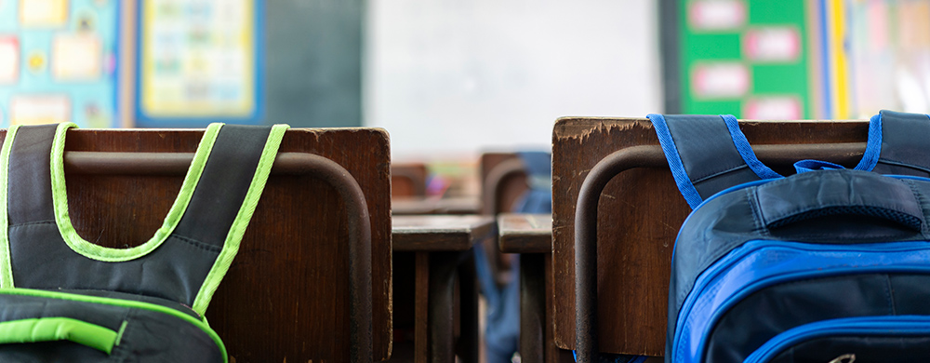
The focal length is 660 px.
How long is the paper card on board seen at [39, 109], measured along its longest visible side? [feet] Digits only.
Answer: 1.0
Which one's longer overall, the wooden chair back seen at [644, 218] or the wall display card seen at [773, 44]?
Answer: wooden chair back
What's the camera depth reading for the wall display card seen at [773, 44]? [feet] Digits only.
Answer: 10.6
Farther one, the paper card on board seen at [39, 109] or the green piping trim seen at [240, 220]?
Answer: paper card on board
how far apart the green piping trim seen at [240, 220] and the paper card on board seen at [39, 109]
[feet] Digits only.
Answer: 11.2
